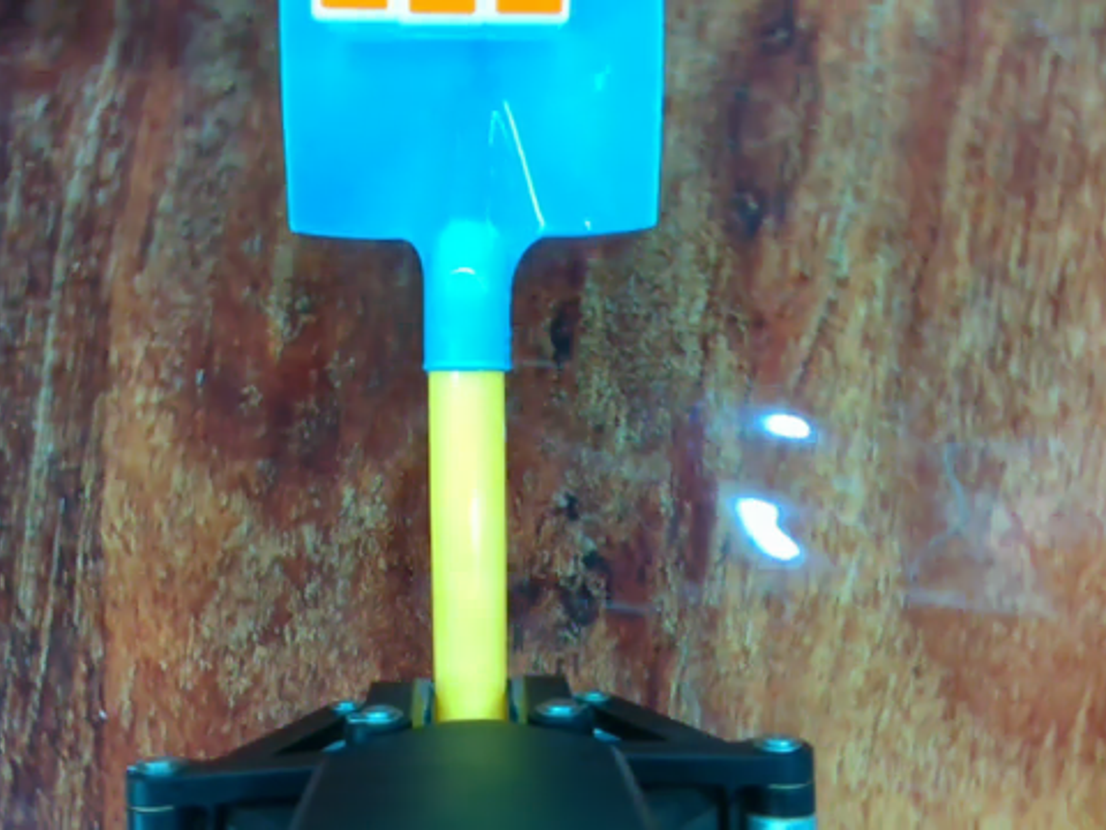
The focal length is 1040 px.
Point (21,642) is 0.0 inches above the table.
